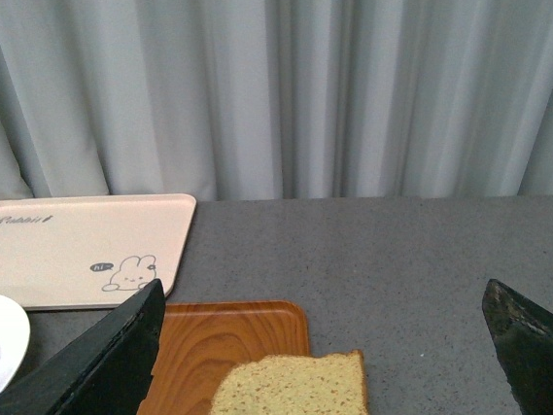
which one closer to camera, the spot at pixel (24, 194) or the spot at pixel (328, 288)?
The spot at pixel (328, 288).
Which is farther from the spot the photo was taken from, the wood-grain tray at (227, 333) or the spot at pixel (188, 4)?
The spot at pixel (188, 4).
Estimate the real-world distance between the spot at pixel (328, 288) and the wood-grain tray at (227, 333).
5.7 inches.
